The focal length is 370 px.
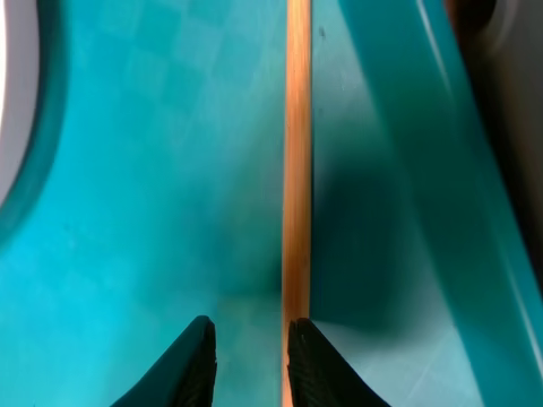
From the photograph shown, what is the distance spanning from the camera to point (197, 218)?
11.1cm

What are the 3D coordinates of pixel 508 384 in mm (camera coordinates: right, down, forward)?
(59, 46, 95)

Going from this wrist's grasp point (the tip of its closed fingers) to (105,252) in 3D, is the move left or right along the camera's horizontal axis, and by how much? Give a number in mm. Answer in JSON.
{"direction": "left", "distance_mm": 50}

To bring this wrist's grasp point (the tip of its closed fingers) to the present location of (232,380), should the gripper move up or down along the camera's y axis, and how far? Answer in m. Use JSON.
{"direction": "down", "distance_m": 0.023}

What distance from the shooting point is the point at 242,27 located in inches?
3.86

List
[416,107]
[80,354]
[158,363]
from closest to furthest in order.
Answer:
[158,363]
[416,107]
[80,354]

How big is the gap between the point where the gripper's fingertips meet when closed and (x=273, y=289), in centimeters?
1.8

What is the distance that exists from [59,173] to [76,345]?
6.3cm

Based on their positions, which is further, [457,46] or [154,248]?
[154,248]

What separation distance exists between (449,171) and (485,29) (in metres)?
0.030

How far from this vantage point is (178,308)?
118 millimetres

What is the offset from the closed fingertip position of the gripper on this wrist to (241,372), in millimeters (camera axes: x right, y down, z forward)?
(-4, 20, 23)

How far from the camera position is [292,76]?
0.096 meters

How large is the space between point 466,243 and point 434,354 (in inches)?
1.33

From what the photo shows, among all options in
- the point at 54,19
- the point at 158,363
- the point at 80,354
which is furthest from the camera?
the point at 80,354

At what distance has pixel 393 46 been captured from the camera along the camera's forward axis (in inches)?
3.41

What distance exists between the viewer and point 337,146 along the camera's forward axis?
0.098m

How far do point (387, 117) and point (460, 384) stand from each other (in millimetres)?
75

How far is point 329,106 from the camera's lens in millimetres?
97

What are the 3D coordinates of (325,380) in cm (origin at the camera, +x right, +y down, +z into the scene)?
(0.9, 3.0, 6.2)

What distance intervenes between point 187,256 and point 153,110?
4.6 cm

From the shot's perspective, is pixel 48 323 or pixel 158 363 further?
pixel 48 323

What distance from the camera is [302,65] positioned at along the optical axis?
95mm

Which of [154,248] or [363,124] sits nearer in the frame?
[363,124]

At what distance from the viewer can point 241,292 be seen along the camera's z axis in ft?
0.368

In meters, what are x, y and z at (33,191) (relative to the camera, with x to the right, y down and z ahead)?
(-0.083, -0.004, 0.122)

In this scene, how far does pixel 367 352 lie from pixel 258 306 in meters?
0.034
